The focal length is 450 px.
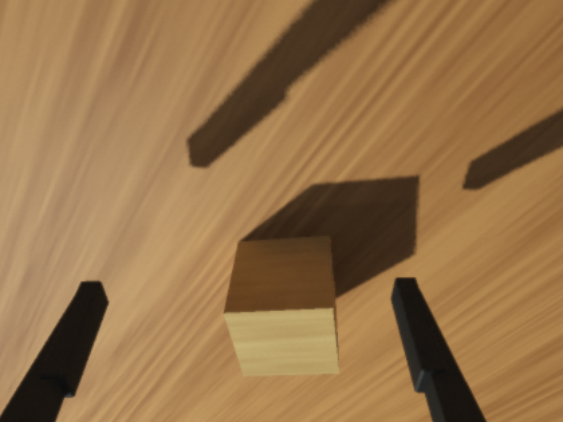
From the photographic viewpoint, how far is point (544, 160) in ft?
0.485

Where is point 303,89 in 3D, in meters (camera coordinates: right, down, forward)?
(0.007, -0.038, 0.138)

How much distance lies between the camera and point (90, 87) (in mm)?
142

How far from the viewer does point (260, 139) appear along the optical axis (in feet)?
0.491

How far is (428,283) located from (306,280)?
0.197 feet

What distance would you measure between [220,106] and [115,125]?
3.6cm

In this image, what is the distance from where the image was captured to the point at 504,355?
211 millimetres

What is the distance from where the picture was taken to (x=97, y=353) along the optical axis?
22.9 cm

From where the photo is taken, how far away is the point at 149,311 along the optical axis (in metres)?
0.207

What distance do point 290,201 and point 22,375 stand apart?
0.190 metres

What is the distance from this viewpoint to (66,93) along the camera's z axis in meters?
0.144

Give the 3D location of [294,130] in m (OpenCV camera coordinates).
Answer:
(0.004, -0.026, 0.147)

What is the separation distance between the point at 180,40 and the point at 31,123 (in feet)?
0.201

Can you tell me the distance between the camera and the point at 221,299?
0.199 m
